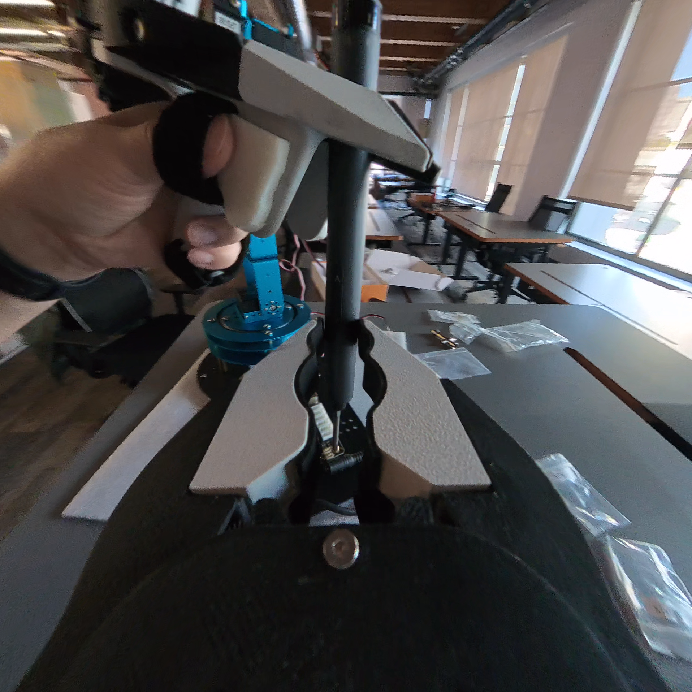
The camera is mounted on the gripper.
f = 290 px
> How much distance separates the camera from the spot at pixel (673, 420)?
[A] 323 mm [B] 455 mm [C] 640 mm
A
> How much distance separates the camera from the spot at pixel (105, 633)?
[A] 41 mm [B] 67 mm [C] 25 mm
A
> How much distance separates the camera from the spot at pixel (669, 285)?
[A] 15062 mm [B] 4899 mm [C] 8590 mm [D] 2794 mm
D
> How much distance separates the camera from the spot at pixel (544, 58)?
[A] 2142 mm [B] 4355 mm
B
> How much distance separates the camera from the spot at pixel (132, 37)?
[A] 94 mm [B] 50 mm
A
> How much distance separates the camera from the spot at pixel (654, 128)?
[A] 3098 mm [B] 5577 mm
A
